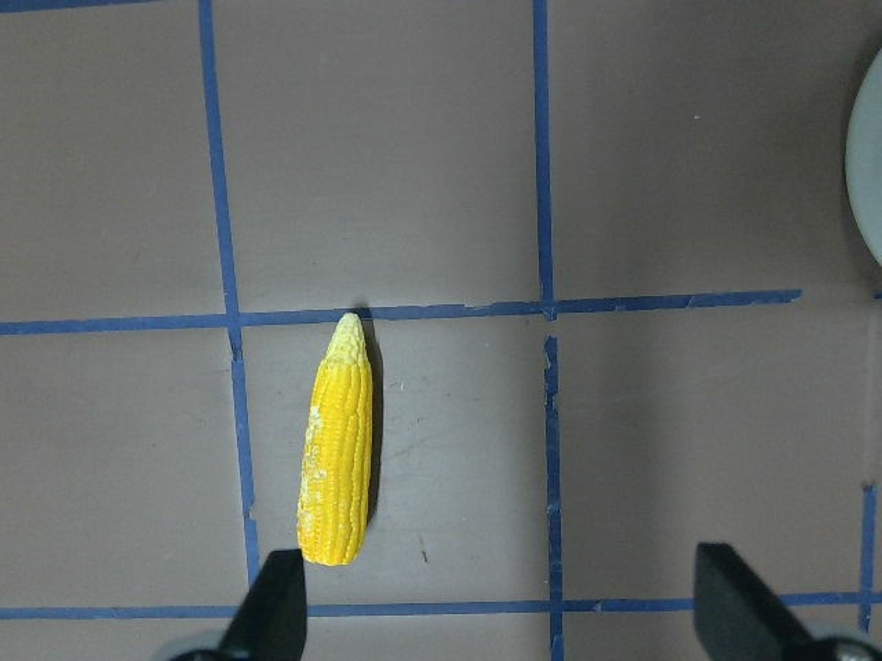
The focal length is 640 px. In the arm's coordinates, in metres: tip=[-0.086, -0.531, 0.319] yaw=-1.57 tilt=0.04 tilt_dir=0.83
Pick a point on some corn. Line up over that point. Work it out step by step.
Corn: at (335, 475)
Going straight down, the gripper lands at: (478, 373)
Gap right in the picture ≈ -0.103 m
Gap up in the picture ≈ -0.066 m
Picture right, in the arm's axes = (cos(yaw), sin(yaw)) = (cos(-1.57), sin(-1.57)) = (0.001, -1.000)
Picture up, in the arm's axes = (-sin(yaw), cos(yaw)) = (1.000, 0.001)
Move = gap right · picture right + gap up · picture up = -0.103 · (0.001, -1.000) + (-0.066) · (1.000, 0.001) = (-0.066, 0.103) m
Goal = tip + move = (-0.086, -0.531) + (-0.066, 0.103) = (-0.152, -0.428) m
Distance to move = √((-0.066)² + 0.103²) = 0.122 m
Already lined up (within 0.02 m)? 0.122 ≥ 0.02, so no
